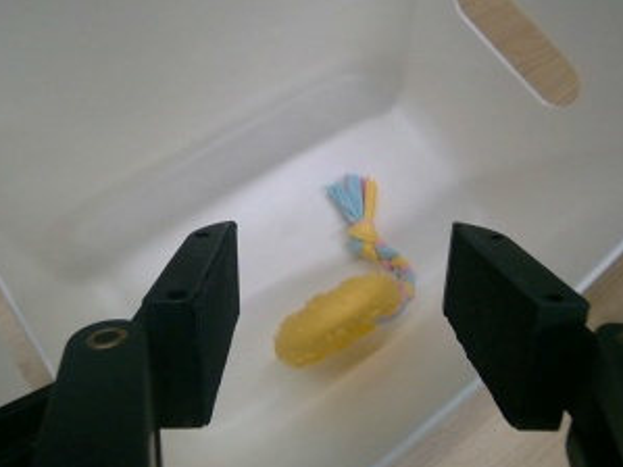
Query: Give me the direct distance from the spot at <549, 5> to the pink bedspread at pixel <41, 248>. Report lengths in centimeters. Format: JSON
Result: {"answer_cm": null}
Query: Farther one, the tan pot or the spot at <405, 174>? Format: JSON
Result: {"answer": null}
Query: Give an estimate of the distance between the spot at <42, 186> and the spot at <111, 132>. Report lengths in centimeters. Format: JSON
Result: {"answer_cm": 4.3}
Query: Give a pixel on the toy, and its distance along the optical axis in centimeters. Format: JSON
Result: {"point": [349, 311], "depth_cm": 22.8}
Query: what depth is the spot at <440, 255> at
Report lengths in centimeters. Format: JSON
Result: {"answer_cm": 29.2}
